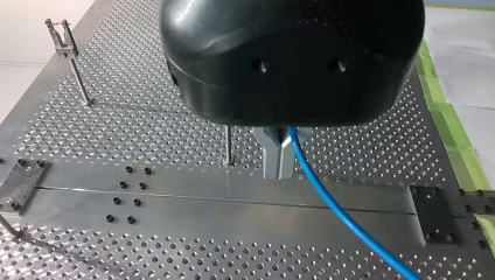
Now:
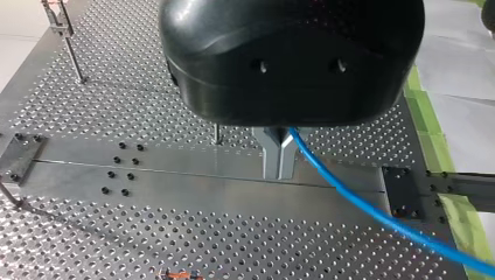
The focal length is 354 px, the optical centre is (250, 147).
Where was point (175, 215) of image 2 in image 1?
[185, 244]
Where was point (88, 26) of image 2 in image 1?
[96, 48]
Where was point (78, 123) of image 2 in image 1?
[84, 146]
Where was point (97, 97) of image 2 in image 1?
[104, 119]
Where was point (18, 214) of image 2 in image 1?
[17, 245]
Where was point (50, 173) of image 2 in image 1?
[53, 200]
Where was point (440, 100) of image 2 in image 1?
[468, 113]
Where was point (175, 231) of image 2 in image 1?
[185, 262]
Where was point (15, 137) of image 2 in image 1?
[18, 163]
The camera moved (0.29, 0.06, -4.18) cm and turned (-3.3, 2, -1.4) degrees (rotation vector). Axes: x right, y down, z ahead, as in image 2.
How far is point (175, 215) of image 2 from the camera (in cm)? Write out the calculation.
In image 1: (185, 244)
Lens distortion: small
With the camera's turn undone = (185, 244) rotated by (3.3, -2, 1.4) degrees = (171, 221)
Shift in y = 221 - 215 = 6 px, too small to triangulate
Estimated depth ≈ 53.5 cm
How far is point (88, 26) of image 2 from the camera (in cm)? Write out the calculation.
In image 1: (96, 48)
Lens distortion: small
With the camera's turn undone = (96, 48) rotated by (3.3, -2, 1.4) degrees = (81, 20)
Shift in x = 81 - 88 = -7 px, too small to triangulate
Estimated depth ≈ 81.4 cm
